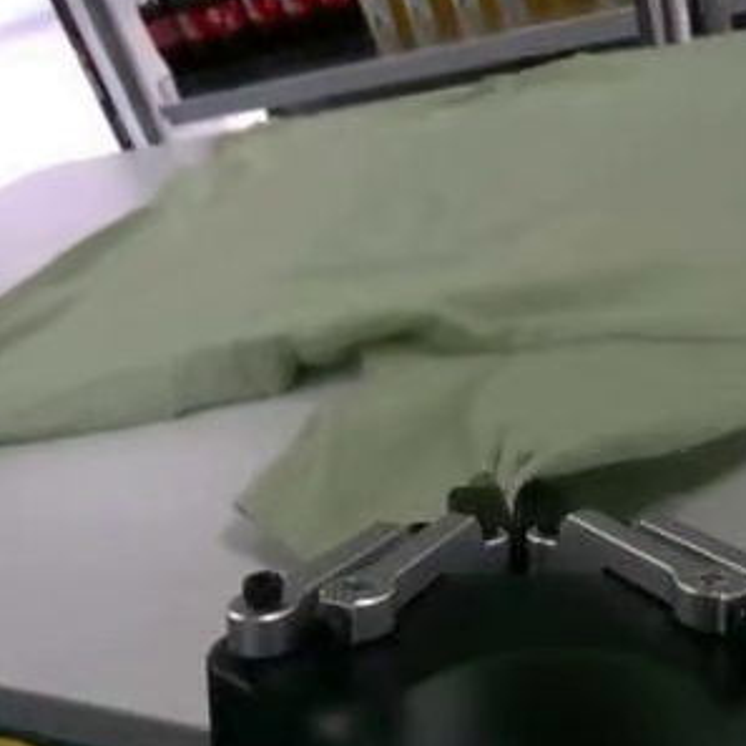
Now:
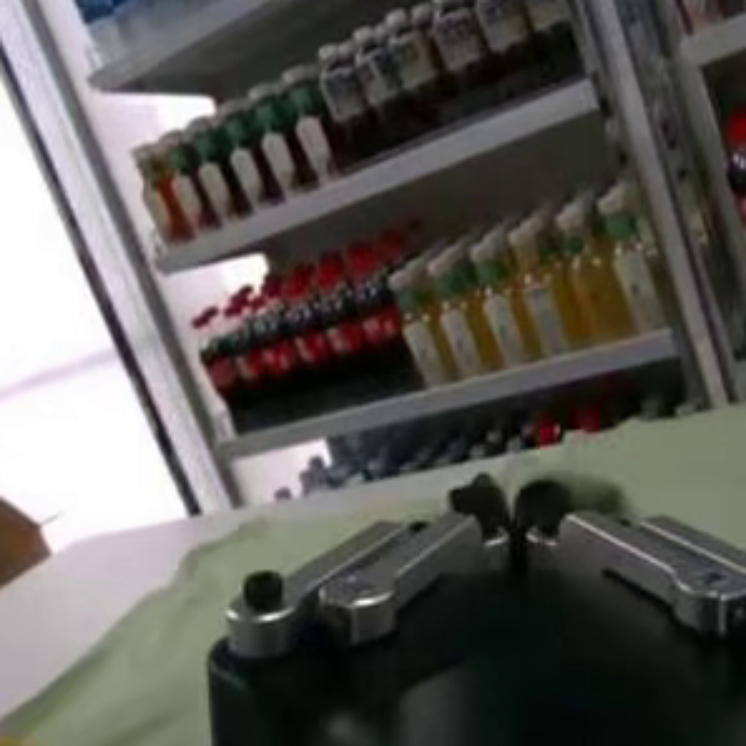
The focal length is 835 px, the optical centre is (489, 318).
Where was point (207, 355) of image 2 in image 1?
[146, 10]
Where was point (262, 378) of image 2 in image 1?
[207, 39]
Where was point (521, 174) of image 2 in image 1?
out of view
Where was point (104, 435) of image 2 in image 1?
[28, 111]
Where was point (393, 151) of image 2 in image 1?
out of view
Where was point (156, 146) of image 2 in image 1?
out of view
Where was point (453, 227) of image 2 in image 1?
out of view
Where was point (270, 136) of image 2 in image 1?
out of view
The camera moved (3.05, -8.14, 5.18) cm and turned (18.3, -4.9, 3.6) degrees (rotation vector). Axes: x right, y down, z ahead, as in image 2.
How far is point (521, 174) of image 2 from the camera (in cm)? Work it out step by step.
In image 1: out of view, so can't triangulate
Estimated depth ~ 150.7 cm
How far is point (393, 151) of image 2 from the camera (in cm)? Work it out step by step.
In image 1: out of view, so can't triangulate
Estimated depth ~ 128.6 cm
